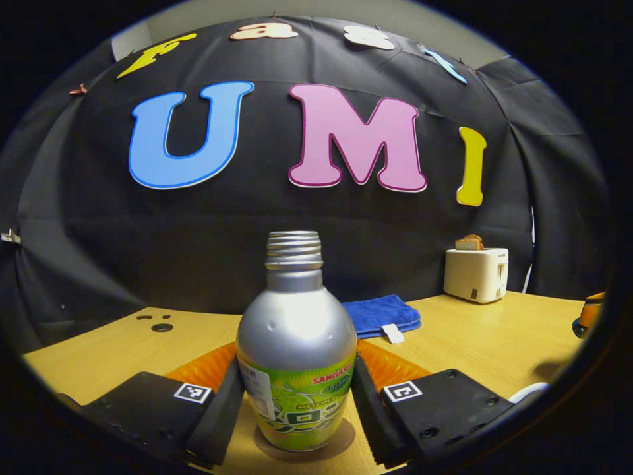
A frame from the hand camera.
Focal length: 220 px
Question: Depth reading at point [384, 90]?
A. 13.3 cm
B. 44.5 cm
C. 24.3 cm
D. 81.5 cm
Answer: B

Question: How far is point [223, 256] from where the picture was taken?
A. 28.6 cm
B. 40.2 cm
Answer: B

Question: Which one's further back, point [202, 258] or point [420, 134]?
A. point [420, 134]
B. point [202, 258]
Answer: A

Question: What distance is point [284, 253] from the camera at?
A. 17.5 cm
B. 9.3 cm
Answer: B

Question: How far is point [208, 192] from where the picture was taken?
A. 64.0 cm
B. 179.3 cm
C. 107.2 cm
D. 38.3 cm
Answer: D

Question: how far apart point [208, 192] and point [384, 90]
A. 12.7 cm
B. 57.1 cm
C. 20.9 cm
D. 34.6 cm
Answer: B

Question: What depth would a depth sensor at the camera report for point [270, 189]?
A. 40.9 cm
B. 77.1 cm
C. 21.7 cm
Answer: A

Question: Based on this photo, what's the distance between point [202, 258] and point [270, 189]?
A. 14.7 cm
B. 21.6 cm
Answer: B

